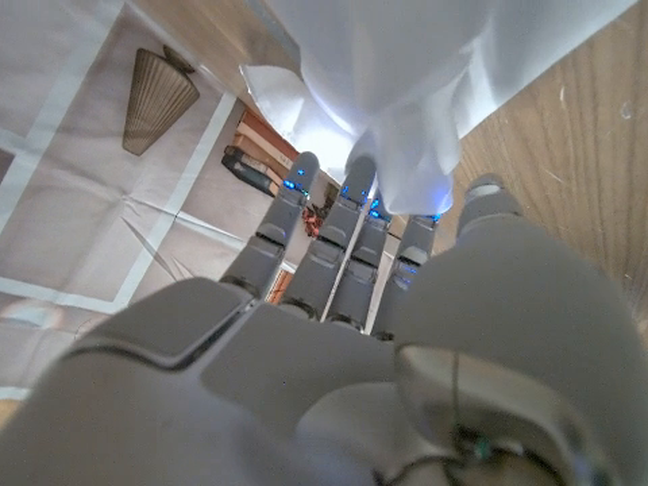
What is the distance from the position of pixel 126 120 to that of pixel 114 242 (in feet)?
0.493

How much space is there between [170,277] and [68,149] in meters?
0.195

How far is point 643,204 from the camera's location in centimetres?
14.6

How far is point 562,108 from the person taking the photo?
0.129 meters

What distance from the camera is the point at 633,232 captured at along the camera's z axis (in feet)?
0.556

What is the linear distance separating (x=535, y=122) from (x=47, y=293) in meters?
0.545

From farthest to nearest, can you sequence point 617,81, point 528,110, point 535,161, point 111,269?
point 111,269, point 535,161, point 528,110, point 617,81

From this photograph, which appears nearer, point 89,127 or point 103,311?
point 89,127

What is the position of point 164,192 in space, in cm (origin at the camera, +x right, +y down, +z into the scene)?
(-22.6, -6.6, 44.6)

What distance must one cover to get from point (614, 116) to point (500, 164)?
80 millimetres

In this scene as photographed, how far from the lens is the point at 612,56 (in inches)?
3.84

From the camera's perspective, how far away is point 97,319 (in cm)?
44.9

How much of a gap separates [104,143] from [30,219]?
0.116m

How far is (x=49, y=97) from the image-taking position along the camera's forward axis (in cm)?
36.0

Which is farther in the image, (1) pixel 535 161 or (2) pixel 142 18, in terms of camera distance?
(2) pixel 142 18

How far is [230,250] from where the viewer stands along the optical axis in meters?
0.525

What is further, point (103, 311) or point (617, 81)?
point (103, 311)

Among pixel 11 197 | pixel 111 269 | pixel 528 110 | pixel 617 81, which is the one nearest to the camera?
pixel 617 81

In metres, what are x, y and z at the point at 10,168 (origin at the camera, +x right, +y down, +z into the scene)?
(-0.345, -0.076, 0.360)

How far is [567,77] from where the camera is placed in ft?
0.374

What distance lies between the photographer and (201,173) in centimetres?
46.7

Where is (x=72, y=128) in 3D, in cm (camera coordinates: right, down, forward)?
(-29.3, -12.3, 37.7)

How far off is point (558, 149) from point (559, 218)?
0.079 m
